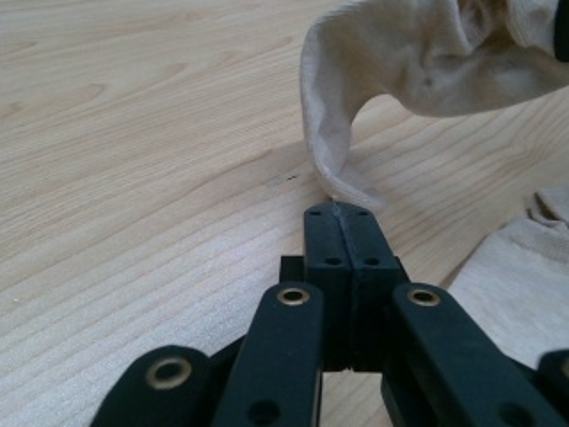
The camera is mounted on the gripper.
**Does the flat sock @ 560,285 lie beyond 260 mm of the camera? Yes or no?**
no

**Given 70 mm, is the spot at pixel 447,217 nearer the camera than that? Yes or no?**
no

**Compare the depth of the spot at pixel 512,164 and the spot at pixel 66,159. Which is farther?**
spot at pixel 512,164

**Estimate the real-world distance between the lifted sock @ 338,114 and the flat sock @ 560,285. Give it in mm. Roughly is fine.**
113

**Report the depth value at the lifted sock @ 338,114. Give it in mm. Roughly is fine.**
164

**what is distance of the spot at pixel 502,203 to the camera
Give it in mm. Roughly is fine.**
188

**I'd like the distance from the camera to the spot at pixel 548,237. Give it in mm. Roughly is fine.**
158

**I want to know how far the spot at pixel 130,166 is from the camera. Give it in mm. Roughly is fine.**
181

